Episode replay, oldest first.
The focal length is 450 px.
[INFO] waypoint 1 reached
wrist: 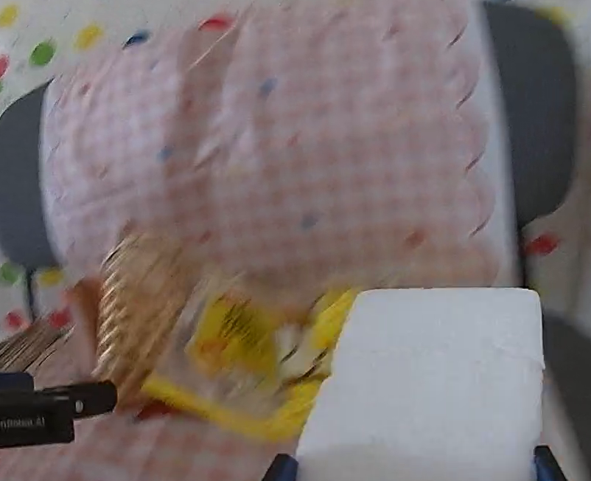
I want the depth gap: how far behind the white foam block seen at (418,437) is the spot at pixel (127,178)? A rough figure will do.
43cm
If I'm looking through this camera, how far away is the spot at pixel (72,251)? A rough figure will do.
59cm
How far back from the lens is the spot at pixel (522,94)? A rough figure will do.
42cm
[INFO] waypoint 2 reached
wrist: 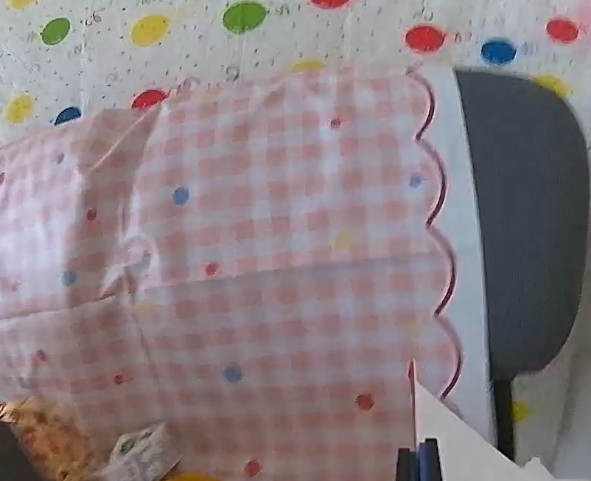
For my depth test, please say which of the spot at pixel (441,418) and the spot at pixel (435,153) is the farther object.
the spot at pixel (435,153)
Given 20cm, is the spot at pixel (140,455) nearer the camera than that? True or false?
false
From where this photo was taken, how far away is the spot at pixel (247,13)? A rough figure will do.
52cm
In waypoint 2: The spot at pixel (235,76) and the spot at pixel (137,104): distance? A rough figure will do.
13cm
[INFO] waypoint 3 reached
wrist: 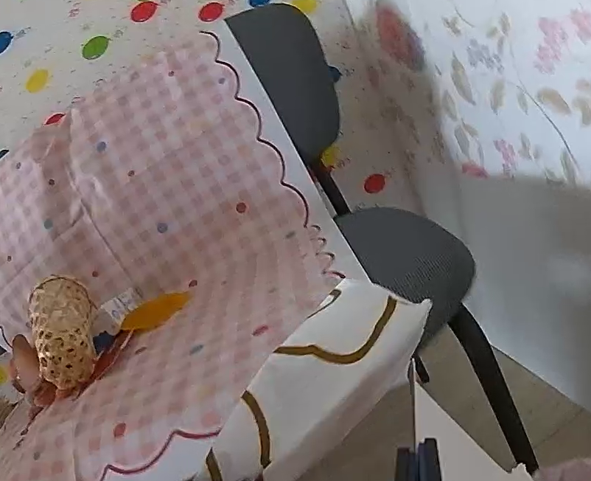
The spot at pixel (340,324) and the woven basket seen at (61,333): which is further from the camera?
the woven basket seen at (61,333)
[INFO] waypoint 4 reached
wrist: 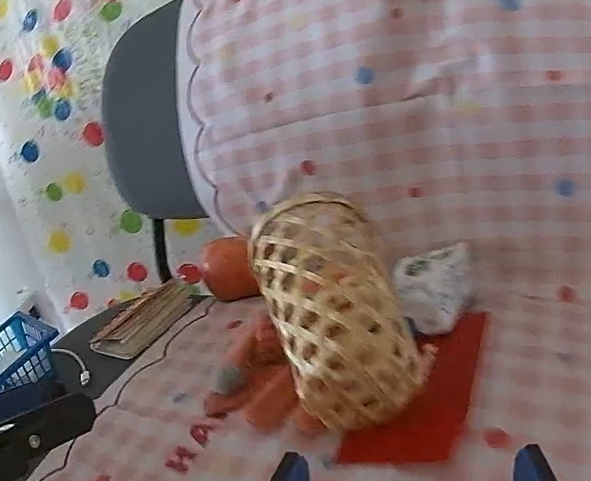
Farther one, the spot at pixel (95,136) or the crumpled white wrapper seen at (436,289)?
the spot at pixel (95,136)
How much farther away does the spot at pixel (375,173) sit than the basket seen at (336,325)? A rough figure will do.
17cm
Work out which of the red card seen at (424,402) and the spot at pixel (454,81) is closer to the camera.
the red card seen at (424,402)
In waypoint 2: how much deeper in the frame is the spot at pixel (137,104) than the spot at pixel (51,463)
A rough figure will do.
28cm
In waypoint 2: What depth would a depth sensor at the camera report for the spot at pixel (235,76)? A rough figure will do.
54cm
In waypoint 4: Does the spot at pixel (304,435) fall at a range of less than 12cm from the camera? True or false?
false
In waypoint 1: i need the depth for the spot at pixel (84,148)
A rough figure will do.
55cm
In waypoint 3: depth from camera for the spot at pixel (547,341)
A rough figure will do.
68cm
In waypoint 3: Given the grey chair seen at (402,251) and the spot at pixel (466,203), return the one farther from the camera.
the spot at pixel (466,203)
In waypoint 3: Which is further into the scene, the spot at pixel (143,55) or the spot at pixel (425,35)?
the spot at pixel (143,55)
